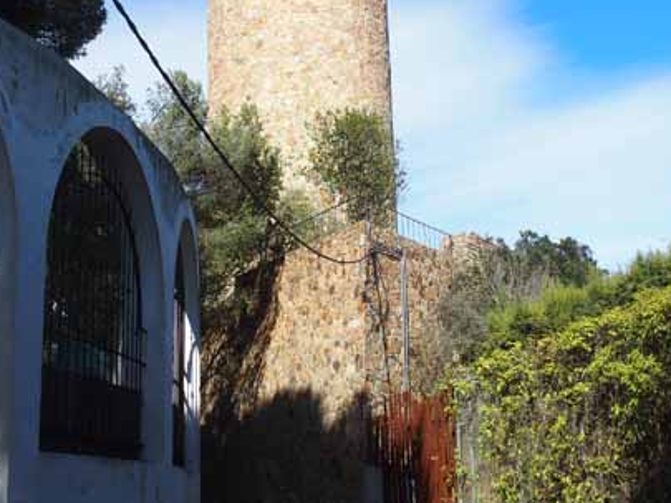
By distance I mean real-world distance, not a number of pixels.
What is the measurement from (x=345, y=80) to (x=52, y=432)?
16.9m

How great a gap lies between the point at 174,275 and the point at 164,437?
1.29 metres

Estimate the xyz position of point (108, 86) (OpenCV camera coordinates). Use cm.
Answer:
(-367, -266, 1690)

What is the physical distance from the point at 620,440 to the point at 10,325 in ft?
21.8

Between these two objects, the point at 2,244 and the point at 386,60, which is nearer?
the point at 2,244

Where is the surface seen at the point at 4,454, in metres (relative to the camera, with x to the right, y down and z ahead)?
(-1.56, 0.95, 5.06)

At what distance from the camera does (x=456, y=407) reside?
41.6 feet

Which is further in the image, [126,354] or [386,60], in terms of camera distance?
[386,60]

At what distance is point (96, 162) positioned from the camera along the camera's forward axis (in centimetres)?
696

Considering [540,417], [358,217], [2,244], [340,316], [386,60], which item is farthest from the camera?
[386,60]

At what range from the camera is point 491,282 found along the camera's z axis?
17.0 metres

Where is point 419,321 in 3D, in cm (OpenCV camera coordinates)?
(130, 107, 1626)

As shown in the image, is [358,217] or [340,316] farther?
[358,217]

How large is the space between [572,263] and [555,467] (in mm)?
15586

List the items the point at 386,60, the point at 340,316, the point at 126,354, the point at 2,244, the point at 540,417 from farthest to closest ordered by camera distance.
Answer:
the point at 386,60 > the point at 340,316 > the point at 540,417 > the point at 126,354 > the point at 2,244

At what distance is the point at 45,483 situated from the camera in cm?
549

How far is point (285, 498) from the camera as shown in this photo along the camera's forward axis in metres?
16.1

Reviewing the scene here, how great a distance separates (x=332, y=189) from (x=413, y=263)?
165 inches

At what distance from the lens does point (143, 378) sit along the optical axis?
24.8 feet

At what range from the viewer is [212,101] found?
2286cm

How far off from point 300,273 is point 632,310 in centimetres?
708

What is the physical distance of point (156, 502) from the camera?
24.2 ft

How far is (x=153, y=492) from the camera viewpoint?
24.0 ft
